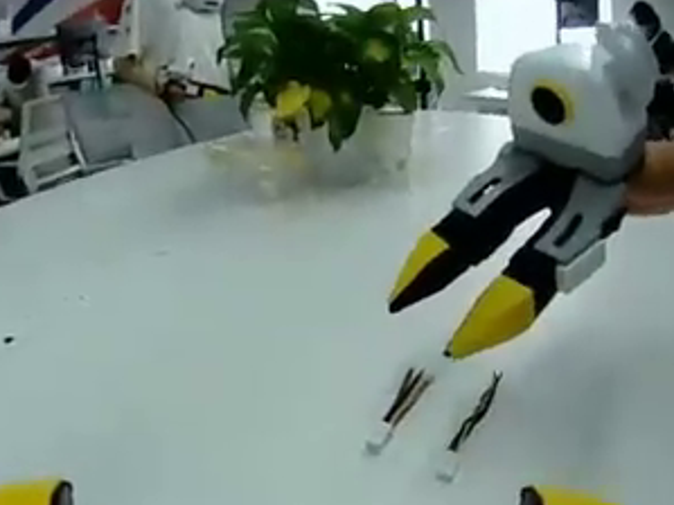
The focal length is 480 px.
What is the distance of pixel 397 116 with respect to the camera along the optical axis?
0.706 m

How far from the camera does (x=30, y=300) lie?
1.361 feet

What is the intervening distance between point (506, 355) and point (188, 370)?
0.728 feet

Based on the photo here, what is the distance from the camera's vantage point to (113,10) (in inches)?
198.72

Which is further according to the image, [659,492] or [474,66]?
[474,66]

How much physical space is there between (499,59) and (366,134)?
5008 millimetres

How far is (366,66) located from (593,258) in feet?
1.717

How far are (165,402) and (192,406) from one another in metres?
0.019

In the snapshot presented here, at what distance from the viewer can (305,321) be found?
37.1 cm

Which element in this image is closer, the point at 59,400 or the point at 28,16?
the point at 59,400

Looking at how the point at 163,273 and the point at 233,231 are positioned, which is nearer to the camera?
the point at 163,273

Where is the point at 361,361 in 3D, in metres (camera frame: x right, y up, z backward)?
(0.017, -0.074, -0.316)

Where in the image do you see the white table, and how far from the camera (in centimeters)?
(41, 364), 31.3 centimeters

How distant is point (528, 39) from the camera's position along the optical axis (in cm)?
466.5

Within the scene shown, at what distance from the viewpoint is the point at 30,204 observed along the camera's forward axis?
0.828m

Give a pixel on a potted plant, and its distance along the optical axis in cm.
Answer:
(321,68), 66.1 cm

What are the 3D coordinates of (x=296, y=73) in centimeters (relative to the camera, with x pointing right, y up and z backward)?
(-5.8, 26.6, -66.7)

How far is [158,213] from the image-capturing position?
679 mm

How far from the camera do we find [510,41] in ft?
15.662
